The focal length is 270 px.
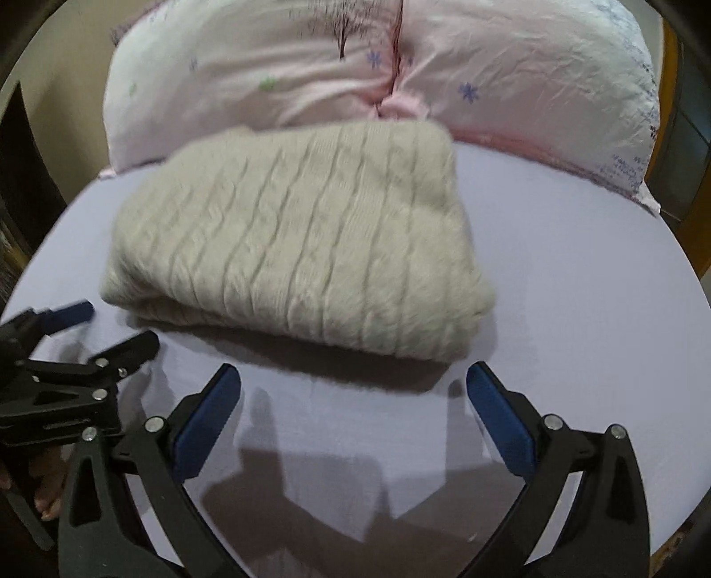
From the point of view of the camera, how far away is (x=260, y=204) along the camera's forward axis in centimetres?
11.3

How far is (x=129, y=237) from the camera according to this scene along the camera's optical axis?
105mm

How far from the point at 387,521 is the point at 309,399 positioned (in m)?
0.067

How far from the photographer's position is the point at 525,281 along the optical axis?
151 millimetres

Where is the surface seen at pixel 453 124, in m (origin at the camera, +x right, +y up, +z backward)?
(0.120, 0.204, -0.272)

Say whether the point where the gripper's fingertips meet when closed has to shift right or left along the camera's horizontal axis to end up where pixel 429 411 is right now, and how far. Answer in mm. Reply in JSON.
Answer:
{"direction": "right", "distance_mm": 33}

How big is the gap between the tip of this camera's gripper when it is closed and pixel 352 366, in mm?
3

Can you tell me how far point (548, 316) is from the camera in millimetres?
136

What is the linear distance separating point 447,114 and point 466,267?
0.883 feet

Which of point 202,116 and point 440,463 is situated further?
point 202,116

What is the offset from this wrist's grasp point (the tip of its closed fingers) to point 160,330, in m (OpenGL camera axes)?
(-0.125, 0.012, -0.011)

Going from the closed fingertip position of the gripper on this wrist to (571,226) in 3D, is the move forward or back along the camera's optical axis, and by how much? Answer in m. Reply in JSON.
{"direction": "forward", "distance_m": 0.061}

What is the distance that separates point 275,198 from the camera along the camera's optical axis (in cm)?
11.4

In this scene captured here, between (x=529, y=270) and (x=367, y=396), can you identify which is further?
(x=529, y=270)

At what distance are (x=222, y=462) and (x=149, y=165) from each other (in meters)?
0.454

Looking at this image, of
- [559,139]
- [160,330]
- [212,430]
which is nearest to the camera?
[212,430]

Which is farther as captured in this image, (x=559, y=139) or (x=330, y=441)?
(x=559, y=139)

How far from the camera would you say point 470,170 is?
0.234 m

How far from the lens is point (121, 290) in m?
0.116

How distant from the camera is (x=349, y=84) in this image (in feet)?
0.834

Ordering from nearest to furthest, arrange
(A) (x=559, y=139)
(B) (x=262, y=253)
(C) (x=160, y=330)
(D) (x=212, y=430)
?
(D) (x=212, y=430) → (B) (x=262, y=253) → (C) (x=160, y=330) → (A) (x=559, y=139)

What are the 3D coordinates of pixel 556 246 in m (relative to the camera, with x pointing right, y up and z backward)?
(0.163, 0.036, -0.173)

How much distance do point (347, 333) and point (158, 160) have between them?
45.0 cm

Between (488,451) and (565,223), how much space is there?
0.214 metres

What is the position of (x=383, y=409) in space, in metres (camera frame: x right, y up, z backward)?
(0.013, -0.053, -0.114)

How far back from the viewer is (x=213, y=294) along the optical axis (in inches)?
3.91

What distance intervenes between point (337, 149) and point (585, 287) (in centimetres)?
19.5
